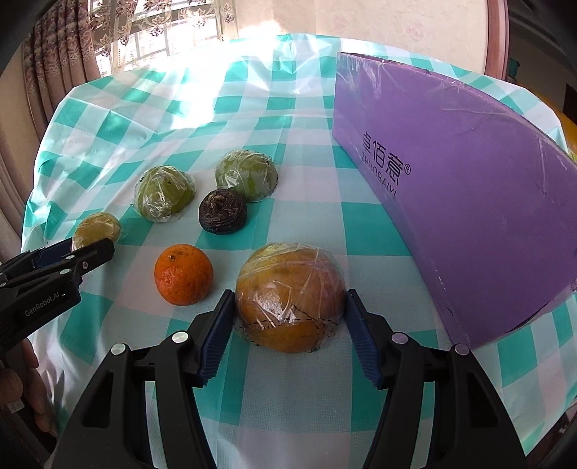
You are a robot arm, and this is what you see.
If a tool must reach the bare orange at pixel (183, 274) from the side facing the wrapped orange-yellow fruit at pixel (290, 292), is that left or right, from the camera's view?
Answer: Right
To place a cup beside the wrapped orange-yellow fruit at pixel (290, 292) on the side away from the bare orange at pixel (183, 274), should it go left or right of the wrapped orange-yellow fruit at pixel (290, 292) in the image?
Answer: Right
